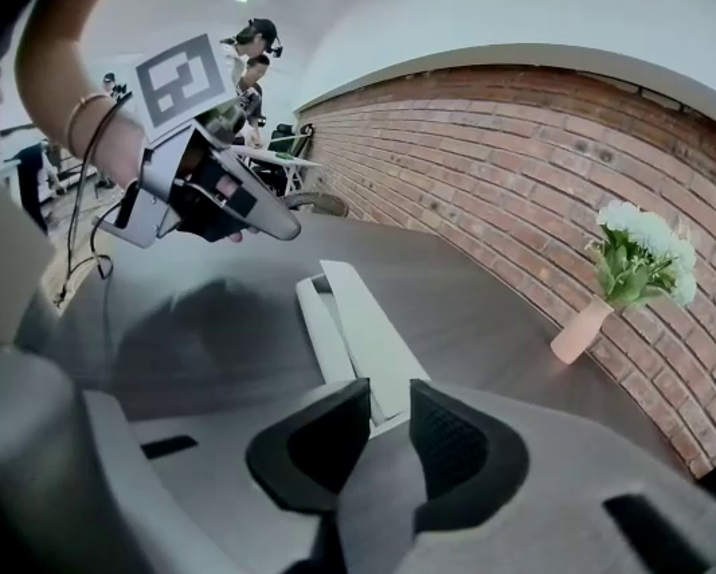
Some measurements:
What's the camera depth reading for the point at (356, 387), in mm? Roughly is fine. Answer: 95 mm, roughly.
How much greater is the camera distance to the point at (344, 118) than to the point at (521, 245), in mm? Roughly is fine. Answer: The gap is 968 mm.
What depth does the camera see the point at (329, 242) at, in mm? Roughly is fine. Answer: Looks like 363 mm.
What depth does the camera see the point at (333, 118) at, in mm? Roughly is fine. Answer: 1624 mm, roughly.
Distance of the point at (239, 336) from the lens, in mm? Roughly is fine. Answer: It's 163 mm away.
